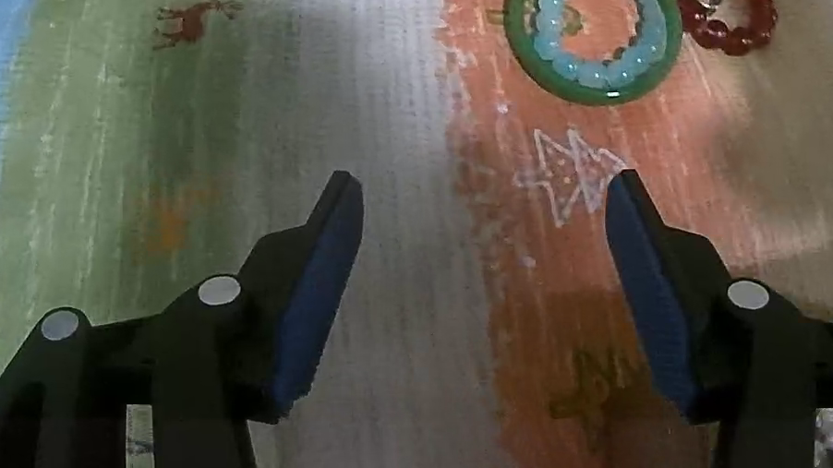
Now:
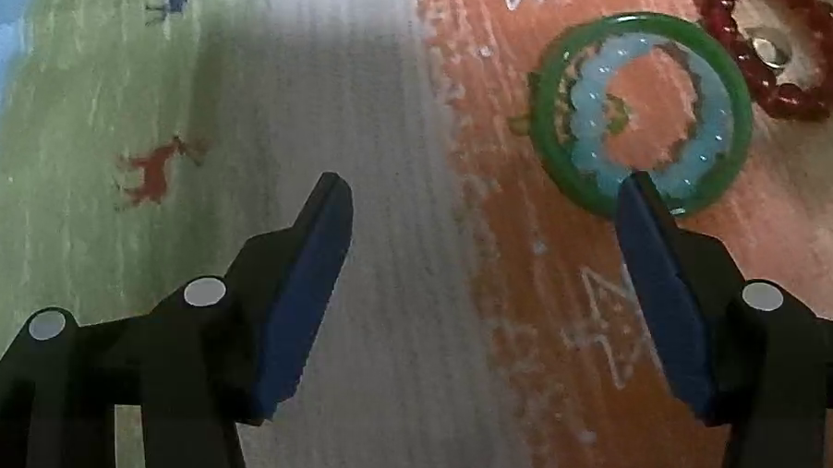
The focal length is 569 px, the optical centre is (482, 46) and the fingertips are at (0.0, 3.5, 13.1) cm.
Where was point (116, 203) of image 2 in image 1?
[155, 44]
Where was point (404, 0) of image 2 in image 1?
out of view
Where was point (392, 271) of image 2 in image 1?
[383, 110]
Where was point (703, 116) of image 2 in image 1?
[642, 32]
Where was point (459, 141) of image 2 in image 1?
[446, 21]
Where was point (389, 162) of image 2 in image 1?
[389, 32]
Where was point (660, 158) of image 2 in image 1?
[605, 58]
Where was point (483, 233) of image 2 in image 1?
[459, 90]
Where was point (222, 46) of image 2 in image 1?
out of view
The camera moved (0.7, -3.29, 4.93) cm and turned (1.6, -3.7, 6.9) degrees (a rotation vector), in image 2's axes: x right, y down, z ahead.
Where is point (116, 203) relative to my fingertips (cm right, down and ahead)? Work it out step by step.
Match in image 1: (155, 44)
Lens distortion: too large to triangulate
Depth by eye: about 15.9 cm
Right of the camera: about -12.4 cm
Down from the camera: about 5.3 cm
From the fingertips = (right, down, depth) - fingertips = (-12.4, 5.3, 15.9) - (0.0, 3.5, 13.1) = (-12.4, 1.8, 2.8) cm
Between the fingers? no
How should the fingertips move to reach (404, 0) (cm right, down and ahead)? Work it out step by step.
Match in image 1: out of view, so can't triangulate
Depth by eye: about 21.3 cm
Right of the camera = (x - centre x) * depth / focal length = (404 - 482) * 21.3 / 569 = -2.9 cm
Down from the camera = (y - centre y) * depth / focal length = (0 - 46) * 21.3 / 569 = -1.7 cm
From the fingertips = (right, down, depth) - fingertips = (-2.9, -1.7, 21.3) - (0.0, 3.5, 13.1) = (-2.9, -5.2, 8.2) cm
Between the fingers? no
